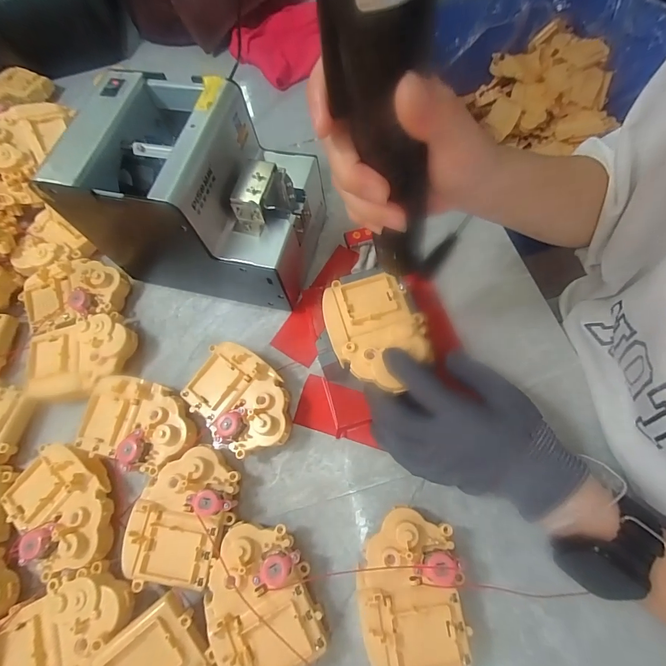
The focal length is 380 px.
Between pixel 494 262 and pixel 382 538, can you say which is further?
pixel 494 262

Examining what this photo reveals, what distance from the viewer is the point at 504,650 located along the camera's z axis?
259 mm

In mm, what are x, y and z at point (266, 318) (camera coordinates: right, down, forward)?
(-67, -15, 379)

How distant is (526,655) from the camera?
0.256m

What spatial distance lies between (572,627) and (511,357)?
0.650 ft

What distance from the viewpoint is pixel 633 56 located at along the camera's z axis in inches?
24.29

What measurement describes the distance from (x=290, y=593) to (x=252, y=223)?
0.285 meters

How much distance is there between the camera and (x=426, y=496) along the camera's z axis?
30.1cm

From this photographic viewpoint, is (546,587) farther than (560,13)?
No

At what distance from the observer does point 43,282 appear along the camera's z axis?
0.384 m

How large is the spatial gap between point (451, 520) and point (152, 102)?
1.401 ft

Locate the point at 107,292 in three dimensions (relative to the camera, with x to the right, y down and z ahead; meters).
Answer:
(-0.226, -0.040, 0.376)

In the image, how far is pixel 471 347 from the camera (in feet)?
1.151

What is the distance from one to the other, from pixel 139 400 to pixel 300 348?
5.82 inches

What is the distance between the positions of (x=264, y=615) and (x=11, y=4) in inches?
29.26

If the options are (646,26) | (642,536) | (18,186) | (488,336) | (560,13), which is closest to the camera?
(642,536)

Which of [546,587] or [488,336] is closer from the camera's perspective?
[546,587]

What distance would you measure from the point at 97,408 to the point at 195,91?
28.0 centimetres

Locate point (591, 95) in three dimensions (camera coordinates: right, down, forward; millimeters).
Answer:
(463, -426, 674)

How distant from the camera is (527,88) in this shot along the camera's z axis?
72.9cm

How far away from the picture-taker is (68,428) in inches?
14.85

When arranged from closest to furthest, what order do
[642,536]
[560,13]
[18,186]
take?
[642,536] → [18,186] → [560,13]

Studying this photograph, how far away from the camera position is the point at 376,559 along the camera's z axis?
0.853ft
